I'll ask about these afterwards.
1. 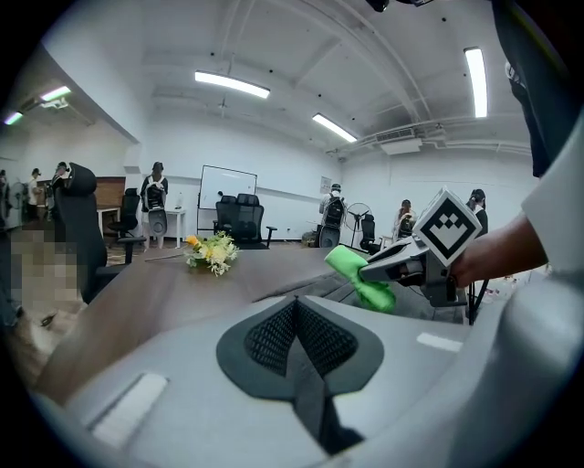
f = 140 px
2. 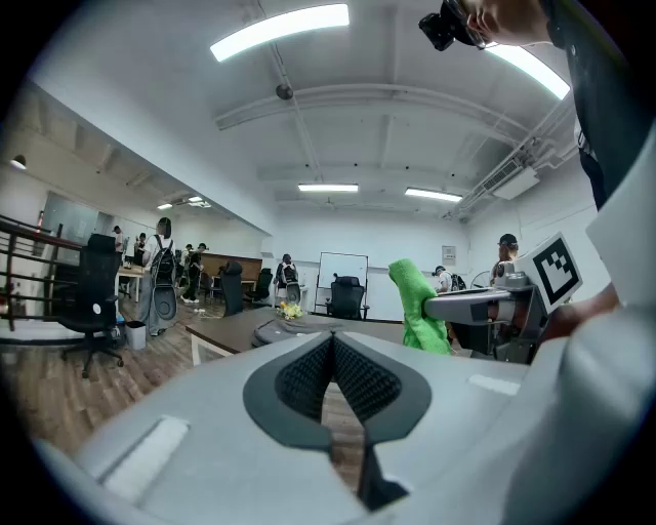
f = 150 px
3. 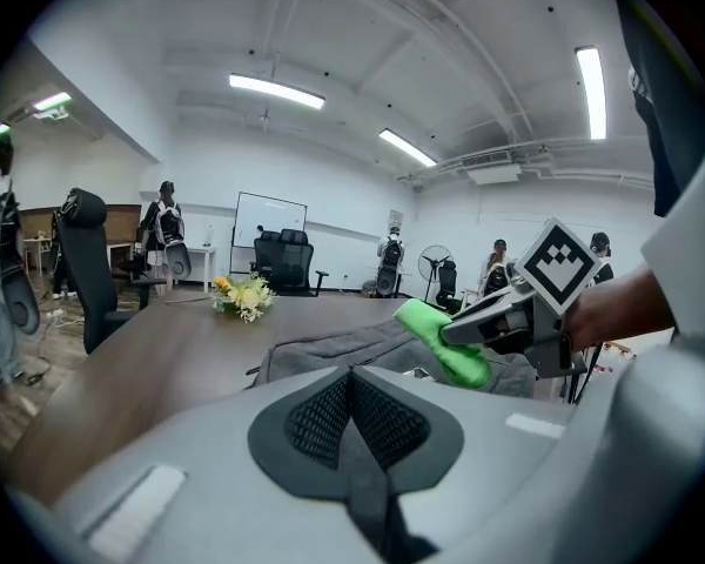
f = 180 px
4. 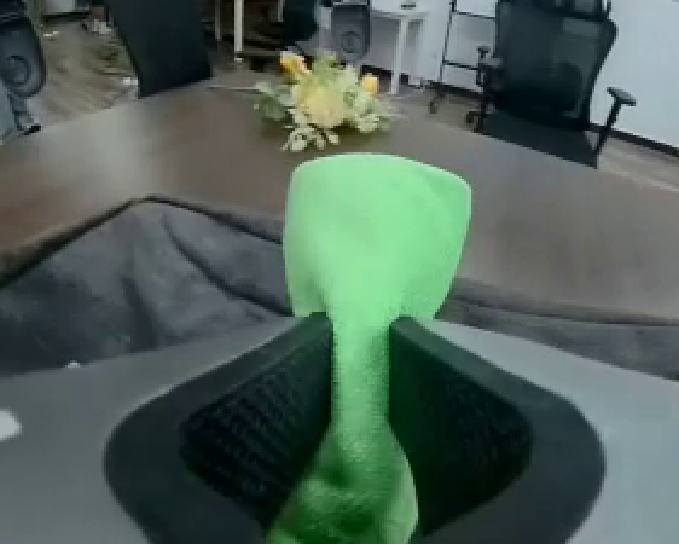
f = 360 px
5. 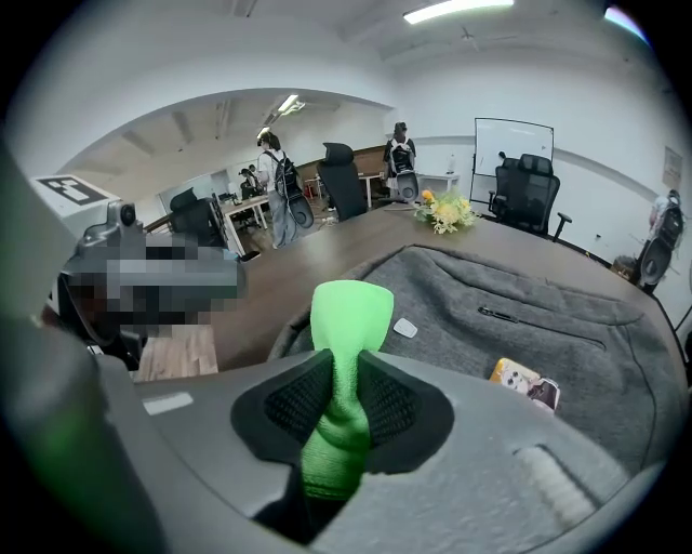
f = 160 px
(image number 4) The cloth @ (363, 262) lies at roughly four inches from the camera.
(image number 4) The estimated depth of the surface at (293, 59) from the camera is twenty inches.
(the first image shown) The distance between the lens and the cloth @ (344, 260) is nine inches.
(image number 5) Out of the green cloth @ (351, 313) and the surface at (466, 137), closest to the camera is the green cloth @ (351, 313).
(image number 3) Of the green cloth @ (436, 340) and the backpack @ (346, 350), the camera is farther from the backpack.
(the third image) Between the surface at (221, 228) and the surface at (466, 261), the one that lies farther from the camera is the surface at (466, 261).
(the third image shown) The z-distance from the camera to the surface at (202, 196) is eighty-eight inches.
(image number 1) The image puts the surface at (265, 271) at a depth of eighteen inches.
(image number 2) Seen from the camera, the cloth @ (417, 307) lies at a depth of seven inches.
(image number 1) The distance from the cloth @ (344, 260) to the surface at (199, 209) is one hundred twenty-four inches.
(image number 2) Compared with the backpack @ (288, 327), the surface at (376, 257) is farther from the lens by one hundred twenty-four inches.
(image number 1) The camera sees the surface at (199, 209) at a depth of one hundred inches.
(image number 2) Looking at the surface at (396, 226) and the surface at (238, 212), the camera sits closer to the surface at (238, 212).
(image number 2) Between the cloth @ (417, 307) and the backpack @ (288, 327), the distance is twenty-eight inches.
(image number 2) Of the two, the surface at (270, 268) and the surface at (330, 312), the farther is the surface at (270, 268).
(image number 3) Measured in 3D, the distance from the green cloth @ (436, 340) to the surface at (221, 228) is one hundred thirty-nine inches.
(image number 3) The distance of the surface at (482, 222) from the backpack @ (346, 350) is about one hundred fifty-eight inches.
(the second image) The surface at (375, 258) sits one hundred fifty-three inches from the camera.
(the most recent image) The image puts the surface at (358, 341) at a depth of four inches.
